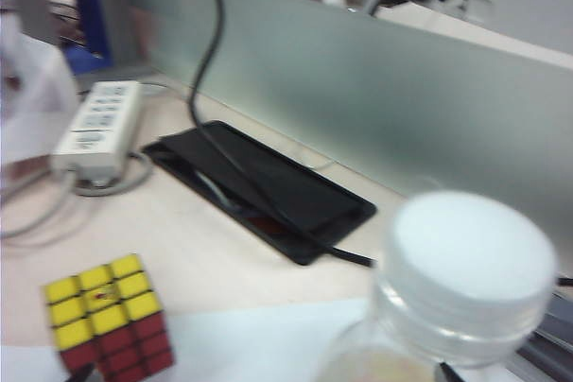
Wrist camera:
Would a small leftward shift of the gripper, as seen by the wrist camera, take it toward or away from the power strip?
A) away from B) toward
B) toward
Would shifting the gripper to the left, as the camera sees it, shrink its sideways misalignment with the colourful cube located at [106, 315]?
A) yes B) no
A) yes
Using a heat-style depth colormap where near is light and far is dark, would the power strip or the colourful cube located at [106, 315] be the darker patch? Pick the colourful cube located at [106, 315] or the power strip.
A) the power strip B) the colourful cube
A) the power strip
Quick one, camera's view: which side of the power strip is closer to the gripper, left or right?
A) right B) left
A) right
